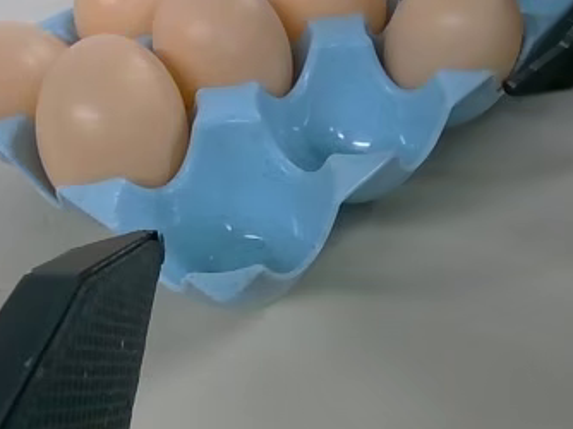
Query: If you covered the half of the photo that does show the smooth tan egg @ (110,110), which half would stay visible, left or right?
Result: right
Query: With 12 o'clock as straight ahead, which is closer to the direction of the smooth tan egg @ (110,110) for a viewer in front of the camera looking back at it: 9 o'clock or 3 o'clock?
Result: 3 o'clock
